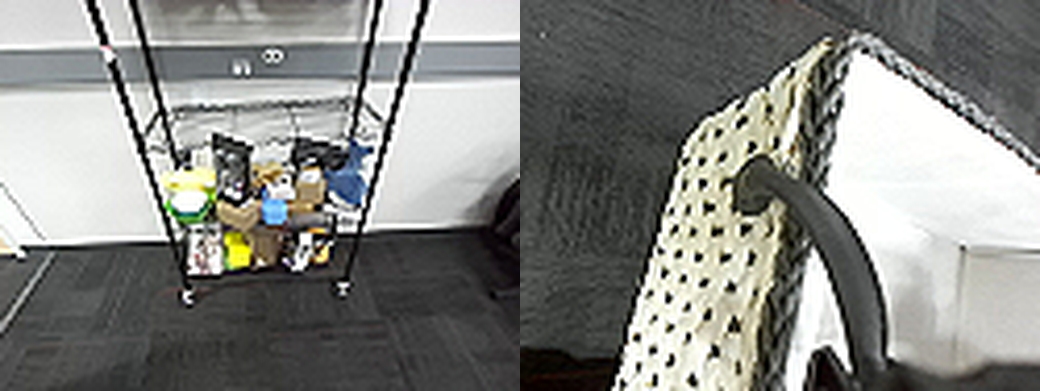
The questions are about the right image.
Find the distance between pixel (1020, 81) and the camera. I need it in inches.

About 55 in.

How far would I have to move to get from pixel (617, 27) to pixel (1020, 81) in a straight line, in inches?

approx 55 in

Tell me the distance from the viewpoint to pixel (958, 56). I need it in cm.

Maybe 117 cm.

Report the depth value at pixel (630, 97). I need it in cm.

Depth: 63 cm.

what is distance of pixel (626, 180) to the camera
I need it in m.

Pixel (626, 180) sits about 0.63 m away.

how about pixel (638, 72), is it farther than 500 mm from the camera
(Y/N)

Y

